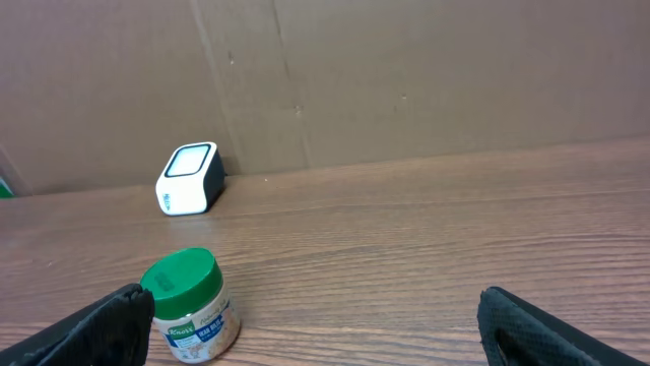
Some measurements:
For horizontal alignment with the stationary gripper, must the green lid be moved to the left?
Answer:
no
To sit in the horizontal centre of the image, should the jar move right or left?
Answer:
right
